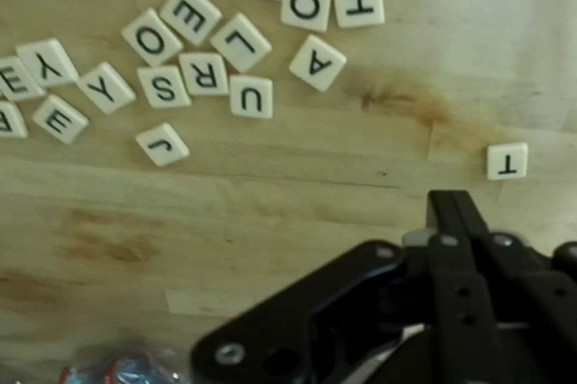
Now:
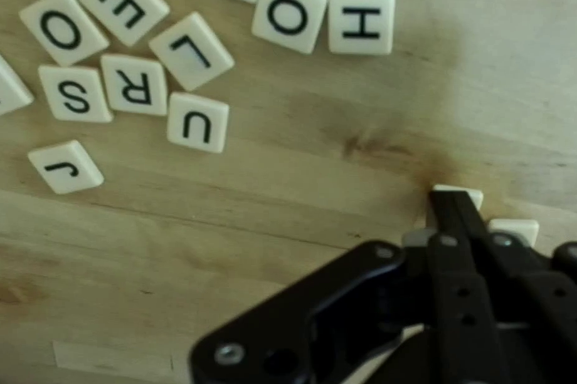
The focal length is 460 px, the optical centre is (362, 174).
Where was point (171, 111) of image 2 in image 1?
[231, 90]
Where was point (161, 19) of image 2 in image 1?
[216, 21]
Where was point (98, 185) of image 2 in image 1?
[186, 156]
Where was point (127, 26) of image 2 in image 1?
[194, 30]
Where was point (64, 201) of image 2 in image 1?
[163, 172]
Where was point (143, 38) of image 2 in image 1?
[206, 37]
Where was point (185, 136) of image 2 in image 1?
[243, 108]
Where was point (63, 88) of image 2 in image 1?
[155, 83]
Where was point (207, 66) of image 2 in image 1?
[253, 52]
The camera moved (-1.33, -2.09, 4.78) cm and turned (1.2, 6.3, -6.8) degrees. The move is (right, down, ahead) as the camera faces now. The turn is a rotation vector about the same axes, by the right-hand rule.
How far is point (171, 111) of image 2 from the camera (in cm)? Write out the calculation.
Same point in image 1: (231, 90)
Lens distortion: small
Without the rotation = (231, 90) rotated by (-1.2, -6.3, 6.8) degrees = (186, 79)
Parallax in y = 79 - 111 = -32 px
Pixels from centre = 79 - 174 = -95 px
Depth = (focal length × move down - pixels from centre × move ahead) / parallax = (460 × (-2.09) - (-95) × 4.78) / (-32) = (-961.4 - (-454.1)) / (-32) = -507.3 / (-32) = 15.9 cm
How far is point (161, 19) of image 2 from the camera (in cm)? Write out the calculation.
Same point in image 1: (216, 21)
Lens distortion: small
Without the rotation = (216, 21) rotated by (-1.2, -6.3, 6.8) degrees = (179, 6)
Parallax in x = 179 - 161 = 18 px
Pixels from centre = 179 - 362 = -183 px
Depth = (focal length × move right - pixels from centre × move ahead) / parallax = (460 × (-1.33) - (-183) × 4.78) / 18 = (-611.8 - (-874.74)) / 18 = 262.94 / 18 = 14.6 cm
